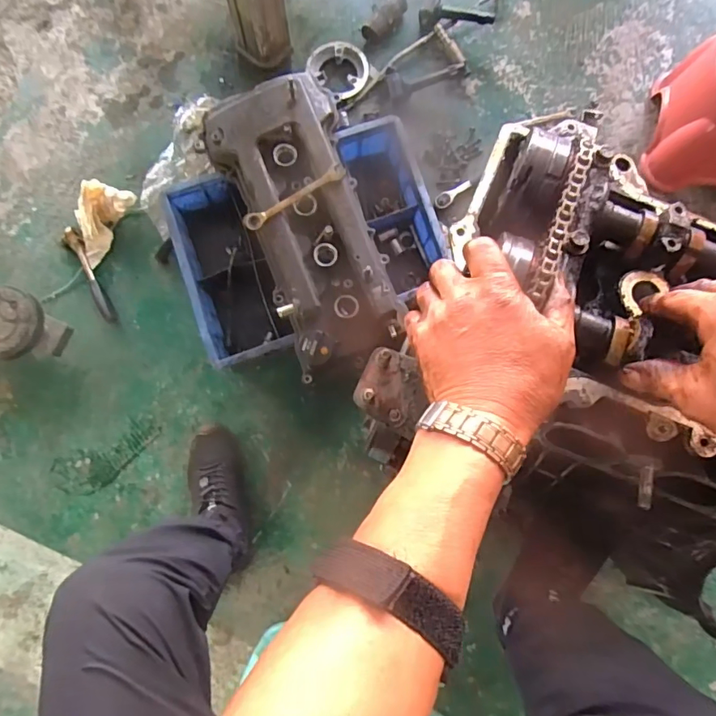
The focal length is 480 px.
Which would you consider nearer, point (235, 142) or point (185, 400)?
point (235, 142)

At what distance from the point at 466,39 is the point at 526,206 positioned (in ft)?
2.505

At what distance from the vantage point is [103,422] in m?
0.890

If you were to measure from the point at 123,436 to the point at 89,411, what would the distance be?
0.086 metres

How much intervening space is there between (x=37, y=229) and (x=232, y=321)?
42.8 centimetres

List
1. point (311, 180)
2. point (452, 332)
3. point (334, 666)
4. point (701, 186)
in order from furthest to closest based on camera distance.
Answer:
point (701, 186)
point (311, 180)
point (452, 332)
point (334, 666)

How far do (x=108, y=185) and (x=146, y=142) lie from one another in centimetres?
12.9

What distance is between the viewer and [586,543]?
558mm

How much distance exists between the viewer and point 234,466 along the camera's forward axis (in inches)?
34.16

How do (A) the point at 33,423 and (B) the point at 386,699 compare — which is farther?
(A) the point at 33,423

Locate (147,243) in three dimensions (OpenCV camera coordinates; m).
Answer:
(-0.397, -0.216, 0.904)

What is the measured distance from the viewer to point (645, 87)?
0.886 m

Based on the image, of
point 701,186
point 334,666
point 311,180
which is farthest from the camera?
point 701,186

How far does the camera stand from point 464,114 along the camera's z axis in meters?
0.914

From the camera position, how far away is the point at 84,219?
0.865m

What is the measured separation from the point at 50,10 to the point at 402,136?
756mm

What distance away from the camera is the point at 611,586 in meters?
0.811

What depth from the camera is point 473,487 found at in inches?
9.44

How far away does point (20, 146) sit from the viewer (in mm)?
923

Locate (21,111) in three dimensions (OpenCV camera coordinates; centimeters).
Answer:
(-65.0, -47.6, 92.8)

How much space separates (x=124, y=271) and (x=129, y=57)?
433 millimetres

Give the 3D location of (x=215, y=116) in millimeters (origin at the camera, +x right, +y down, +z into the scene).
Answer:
(-224, -379, 752)

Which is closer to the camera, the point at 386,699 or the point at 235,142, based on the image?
the point at 386,699
